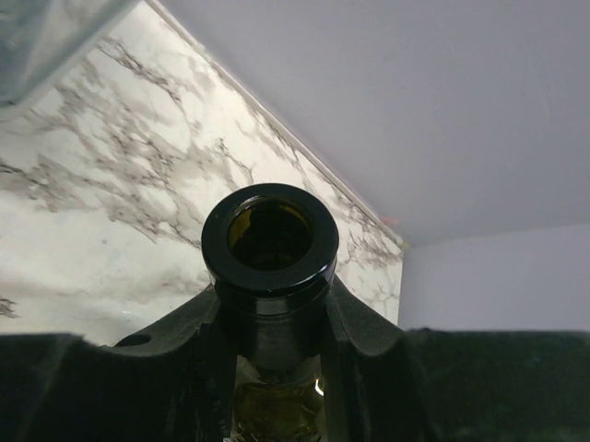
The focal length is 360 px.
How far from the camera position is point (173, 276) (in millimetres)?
352

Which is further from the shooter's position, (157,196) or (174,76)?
(174,76)

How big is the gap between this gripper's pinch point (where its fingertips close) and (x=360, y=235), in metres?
0.493

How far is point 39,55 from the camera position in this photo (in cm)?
17.4

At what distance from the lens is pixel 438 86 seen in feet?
1.389

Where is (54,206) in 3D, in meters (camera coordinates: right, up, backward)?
(-0.194, 0.014, -0.285)

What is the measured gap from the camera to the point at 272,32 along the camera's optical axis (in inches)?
15.89

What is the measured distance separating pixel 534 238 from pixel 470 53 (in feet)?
1.298

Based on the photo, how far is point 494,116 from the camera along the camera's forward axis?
445 millimetres

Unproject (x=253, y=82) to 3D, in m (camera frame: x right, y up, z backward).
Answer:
(-0.057, 0.184, -0.469)

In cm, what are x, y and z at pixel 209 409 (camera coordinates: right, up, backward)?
(-1.8, -3.9, -7.4)

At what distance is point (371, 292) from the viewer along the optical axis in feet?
2.032

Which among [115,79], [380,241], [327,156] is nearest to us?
[115,79]

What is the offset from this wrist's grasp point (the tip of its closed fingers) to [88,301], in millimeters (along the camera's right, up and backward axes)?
(-164, -44, -143)

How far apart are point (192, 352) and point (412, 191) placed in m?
0.591

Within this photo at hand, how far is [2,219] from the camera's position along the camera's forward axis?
259 mm

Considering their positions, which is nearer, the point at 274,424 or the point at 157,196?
the point at 274,424

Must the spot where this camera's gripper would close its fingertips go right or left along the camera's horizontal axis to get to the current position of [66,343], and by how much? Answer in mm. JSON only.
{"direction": "left", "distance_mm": 17}

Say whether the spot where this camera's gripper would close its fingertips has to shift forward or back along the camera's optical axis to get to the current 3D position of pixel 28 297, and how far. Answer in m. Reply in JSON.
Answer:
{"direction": "forward", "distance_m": 0.113}

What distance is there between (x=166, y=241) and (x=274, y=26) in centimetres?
26.1

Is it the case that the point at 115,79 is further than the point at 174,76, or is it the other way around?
the point at 174,76

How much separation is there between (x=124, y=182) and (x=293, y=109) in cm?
25.5

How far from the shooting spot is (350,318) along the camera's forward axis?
8.8 cm

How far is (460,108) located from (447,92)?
3.0 centimetres

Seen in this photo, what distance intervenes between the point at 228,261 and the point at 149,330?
0.023 meters

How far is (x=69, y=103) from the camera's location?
0.306 meters

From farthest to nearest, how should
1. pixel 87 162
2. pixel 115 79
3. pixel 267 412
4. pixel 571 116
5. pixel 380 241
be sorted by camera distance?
pixel 380 241 > pixel 571 116 > pixel 115 79 > pixel 87 162 > pixel 267 412
